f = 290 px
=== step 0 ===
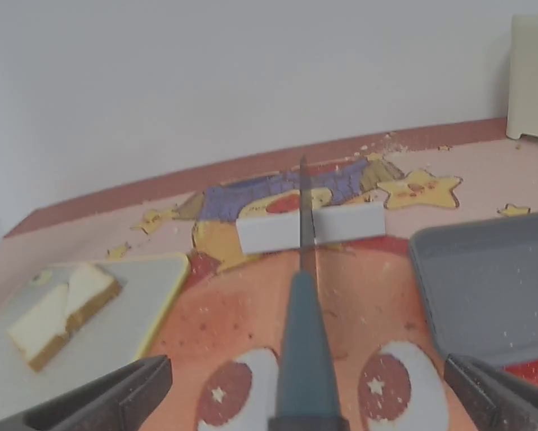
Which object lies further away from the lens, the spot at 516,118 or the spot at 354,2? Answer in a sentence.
Measured from the camera, the farther of the spot at 516,118 and the spot at 354,2 is the spot at 354,2.
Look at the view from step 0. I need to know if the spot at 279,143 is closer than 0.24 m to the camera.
no
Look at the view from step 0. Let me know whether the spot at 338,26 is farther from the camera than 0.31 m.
yes
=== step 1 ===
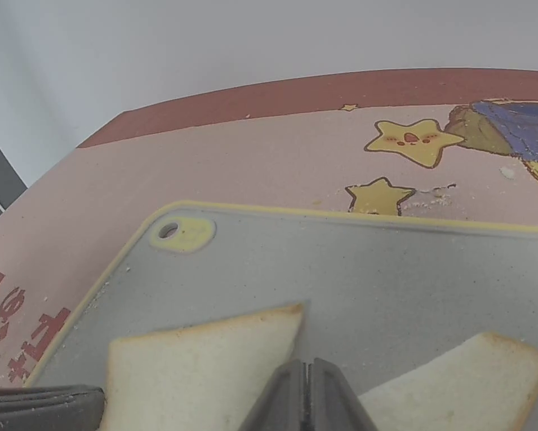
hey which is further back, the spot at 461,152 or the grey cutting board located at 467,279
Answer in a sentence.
Of the spot at 461,152 and the grey cutting board located at 467,279, the camera is farther from the spot at 461,152.
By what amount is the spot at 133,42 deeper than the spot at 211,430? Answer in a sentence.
Subtracting the depth of the spot at 211,430 from that of the spot at 133,42 gives 0.312 m.
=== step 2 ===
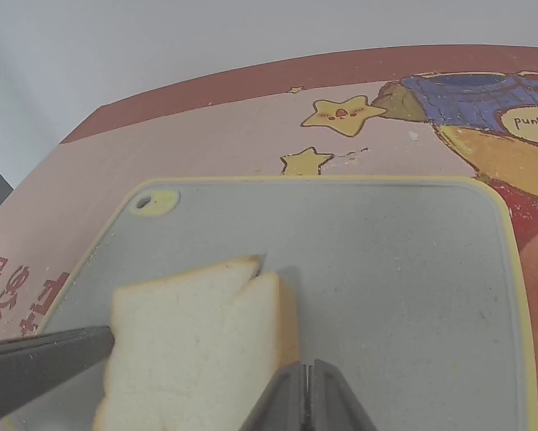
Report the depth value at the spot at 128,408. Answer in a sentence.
In this image, the depth of the spot at 128,408 is roughly 0.095 m.
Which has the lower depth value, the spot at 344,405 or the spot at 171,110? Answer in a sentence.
From the camera's viewpoint, the closer of the spot at 344,405 and the spot at 171,110 is the spot at 344,405.
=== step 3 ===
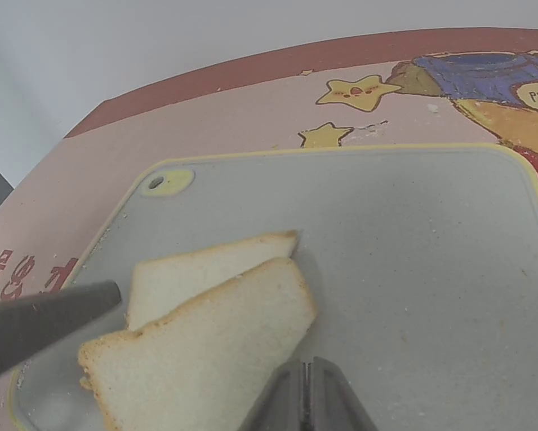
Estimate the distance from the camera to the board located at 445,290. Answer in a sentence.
The estimated depth of the board located at 445,290 from the camera is 0.088 m.
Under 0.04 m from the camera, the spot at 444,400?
no
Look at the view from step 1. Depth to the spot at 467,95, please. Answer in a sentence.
The spot at 467,95 is at a depth of 0.199 m.
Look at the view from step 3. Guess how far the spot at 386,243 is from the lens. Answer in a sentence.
The camera is separated from the spot at 386,243 by 0.110 m.
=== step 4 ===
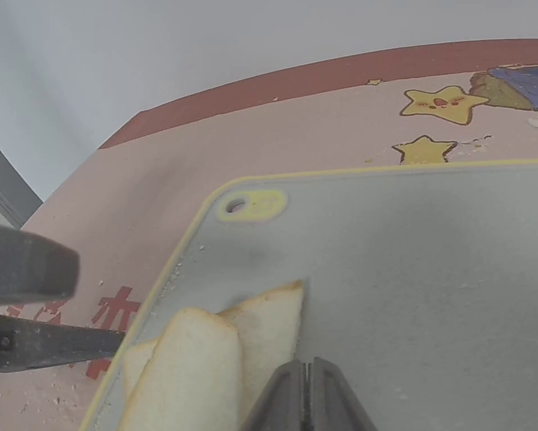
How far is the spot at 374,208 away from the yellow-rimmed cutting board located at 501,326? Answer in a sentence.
From the spot at 374,208 to the yellow-rimmed cutting board located at 501,326 it is 0.073 m.
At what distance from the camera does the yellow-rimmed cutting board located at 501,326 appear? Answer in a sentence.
From the lens, the yellow-rimmed cutting board located at 501,326 is about 0.071 m away.
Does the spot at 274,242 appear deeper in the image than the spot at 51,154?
no
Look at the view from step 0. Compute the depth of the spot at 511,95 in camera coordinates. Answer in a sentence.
Looking through the camera, the spot at 511,95 is about 0.309 m away.
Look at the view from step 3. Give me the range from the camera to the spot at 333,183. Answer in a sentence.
The distance from the camera to the spot at 333,183 is 0.144 m.
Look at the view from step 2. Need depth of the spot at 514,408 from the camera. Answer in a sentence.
From the look of it, the spot at 514,408 is 0.063 m from the camera.
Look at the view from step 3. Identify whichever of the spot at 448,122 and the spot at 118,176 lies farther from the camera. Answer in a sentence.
Of the spot at 448,122 and the spot at 118,176, the more distant from the viewpoint is the spot at 118,176.
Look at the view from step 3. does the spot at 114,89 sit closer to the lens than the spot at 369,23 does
no
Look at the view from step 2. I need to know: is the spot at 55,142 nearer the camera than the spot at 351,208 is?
no
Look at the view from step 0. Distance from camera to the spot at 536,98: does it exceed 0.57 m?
no
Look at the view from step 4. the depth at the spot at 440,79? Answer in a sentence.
In camera coordinates, the spot at 440,79 has a depth of 0.204 m.
